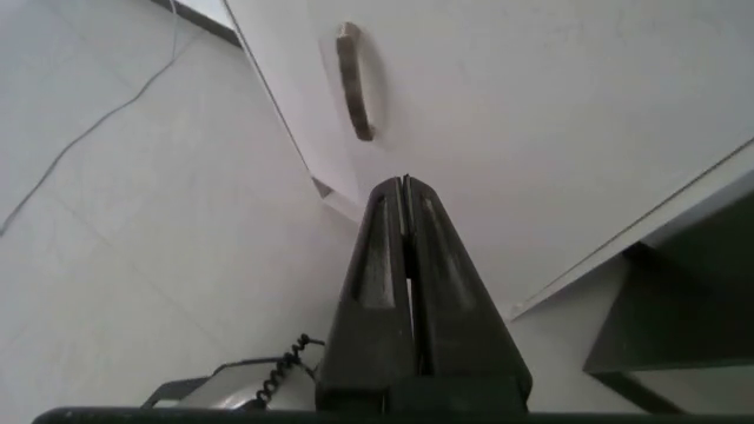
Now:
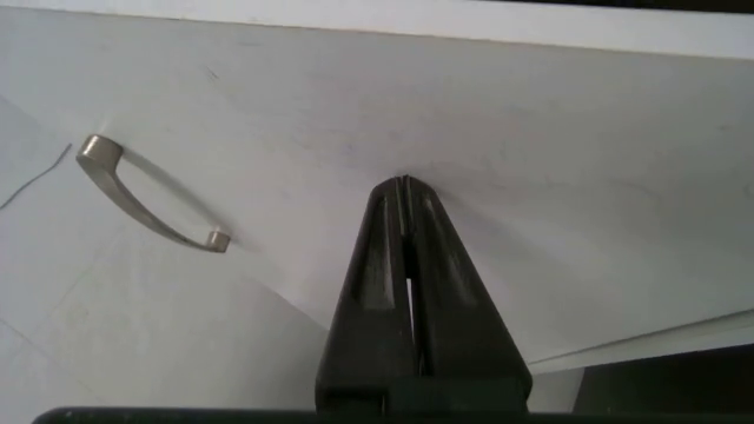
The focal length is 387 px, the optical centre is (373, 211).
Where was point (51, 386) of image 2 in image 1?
[128, 284]
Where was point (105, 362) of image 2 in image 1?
[174, 269]
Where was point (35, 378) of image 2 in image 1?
[115, 276]
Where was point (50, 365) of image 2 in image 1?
[127, 267]
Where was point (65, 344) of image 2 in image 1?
[141, 251]
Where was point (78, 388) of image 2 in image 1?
[150, 288]
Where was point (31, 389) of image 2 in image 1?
[111, 284]
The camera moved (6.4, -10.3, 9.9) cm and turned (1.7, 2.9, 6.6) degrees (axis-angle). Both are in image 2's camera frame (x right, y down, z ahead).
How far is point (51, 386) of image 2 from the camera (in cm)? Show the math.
Match in image 1: (128, 284)
Lens distortion: small
Corrected for the turn = (128, 284) rotated by (-1.7, -2.9, -6.6) degrees = (109, 329)
Disparity in x = 109 − 51 = 58 px
Pixels from centre = 109 − 373 = -264 px
Depth = (focal length × move right − pixels from centre × move ahead) / disparity = (387 × 6.4 − (-264) × 9.9) / 58 = (2476.8 − (-2613.6)) / 58 = 5090.4 / 58 = 87.8 cm
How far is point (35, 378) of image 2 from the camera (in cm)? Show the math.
Match in image 1: (115, 276)
Lens distortion: small
Corrected for the turn = (115, 276) rotated by (-1.7, -2.9, -6.6) degrees = (94, 322)
Disparity in x = 94 − 35 = 59 px
Pixels from centre = 94 − 373 = -279 px
Depth = (focal length × move right − pixels from centre × move ahead) / disparity = (387 × 6.4 − (-279) × 9.9) / 59 = (2476.8 − (-2762.1)) / 59 = 5238.9 / 59 = 88.8 cm
